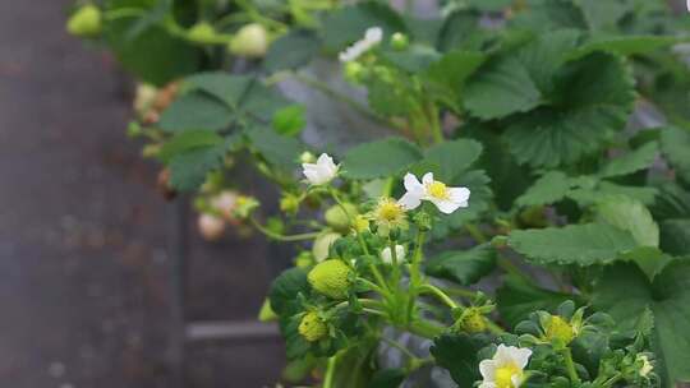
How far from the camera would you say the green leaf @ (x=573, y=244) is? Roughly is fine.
Around 71 centimetres.
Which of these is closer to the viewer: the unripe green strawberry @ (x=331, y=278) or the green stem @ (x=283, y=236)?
That's the unripe green strawberry.
